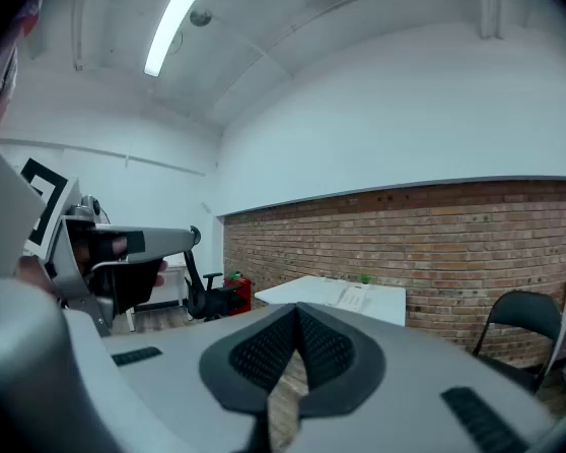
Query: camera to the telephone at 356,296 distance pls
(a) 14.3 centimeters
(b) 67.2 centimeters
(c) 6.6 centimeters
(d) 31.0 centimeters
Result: b
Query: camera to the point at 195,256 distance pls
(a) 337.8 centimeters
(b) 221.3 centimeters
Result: b
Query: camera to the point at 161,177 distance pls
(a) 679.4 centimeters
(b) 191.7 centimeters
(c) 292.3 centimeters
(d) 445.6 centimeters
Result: b
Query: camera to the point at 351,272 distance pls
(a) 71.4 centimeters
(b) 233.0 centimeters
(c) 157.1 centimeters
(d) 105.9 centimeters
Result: d
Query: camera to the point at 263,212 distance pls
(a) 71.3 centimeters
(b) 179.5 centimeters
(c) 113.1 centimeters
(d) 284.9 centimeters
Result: b
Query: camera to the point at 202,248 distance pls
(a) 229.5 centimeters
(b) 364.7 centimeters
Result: a
